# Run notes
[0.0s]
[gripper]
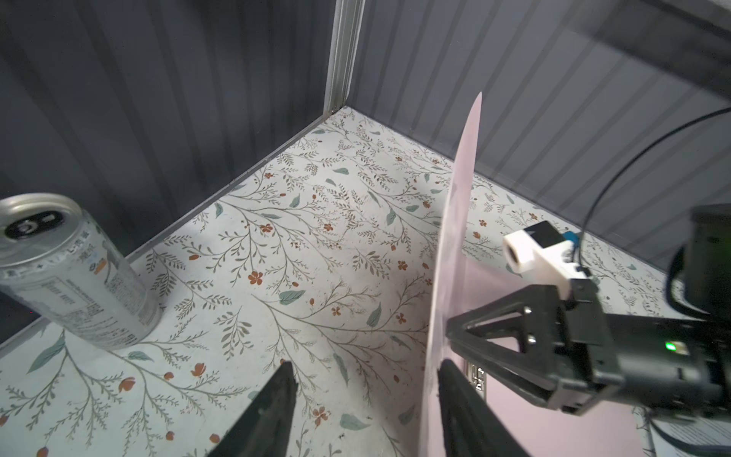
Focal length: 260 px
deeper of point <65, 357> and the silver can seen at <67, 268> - point <65, 357>
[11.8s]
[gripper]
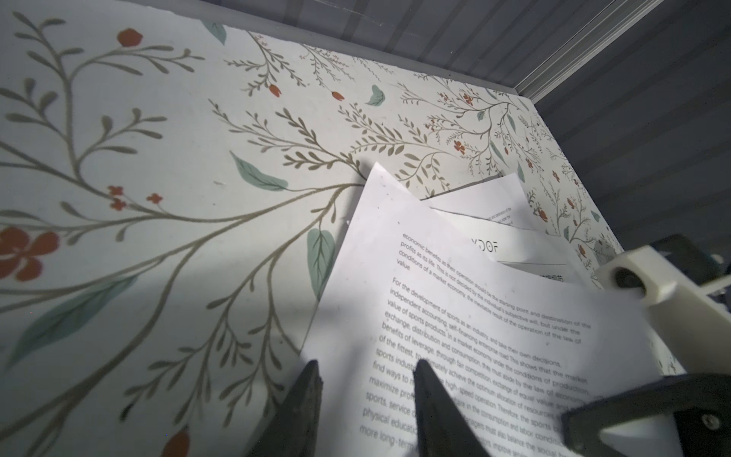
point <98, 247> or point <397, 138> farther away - point <397, 138>
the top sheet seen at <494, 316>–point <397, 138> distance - 13.3 cm
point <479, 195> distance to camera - 22.1 cm
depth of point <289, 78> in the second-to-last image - 48.5 cm
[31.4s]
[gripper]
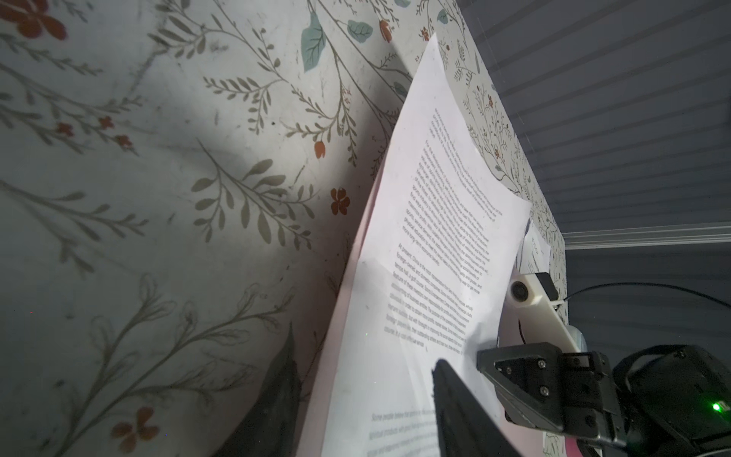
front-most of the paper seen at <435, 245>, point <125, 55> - point <125, 55>
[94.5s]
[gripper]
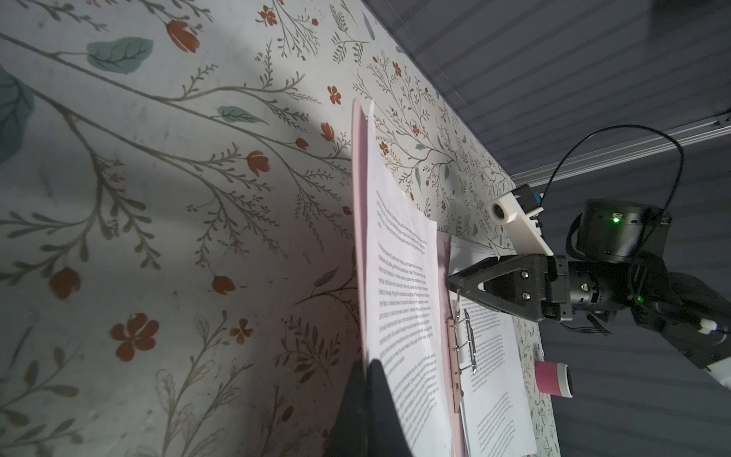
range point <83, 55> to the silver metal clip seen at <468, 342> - 39.4 cm
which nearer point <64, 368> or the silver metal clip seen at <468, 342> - point <64, 368>
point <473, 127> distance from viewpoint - 59.7 cm
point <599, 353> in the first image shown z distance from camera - 15.6 cm
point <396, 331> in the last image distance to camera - 14.9 cm
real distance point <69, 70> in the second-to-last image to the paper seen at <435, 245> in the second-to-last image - 19.1 cm
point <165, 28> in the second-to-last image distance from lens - 10.3 cm
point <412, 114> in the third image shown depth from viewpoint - 17.1 cm
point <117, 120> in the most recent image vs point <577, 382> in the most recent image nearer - point <117, 120> in the most recent image
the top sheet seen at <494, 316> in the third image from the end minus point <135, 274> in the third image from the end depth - 8.4 cm
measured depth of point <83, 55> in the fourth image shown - 11.4 cm
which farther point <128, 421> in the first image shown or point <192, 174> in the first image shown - point <192, 174> in the first image shown
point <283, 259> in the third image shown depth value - 13.0 cm
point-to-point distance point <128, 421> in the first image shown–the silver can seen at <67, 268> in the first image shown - 14.7 cm
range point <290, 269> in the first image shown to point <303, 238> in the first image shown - 5.1 cm
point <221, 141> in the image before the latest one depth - 11.4 cm
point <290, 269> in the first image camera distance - 34.5 cm
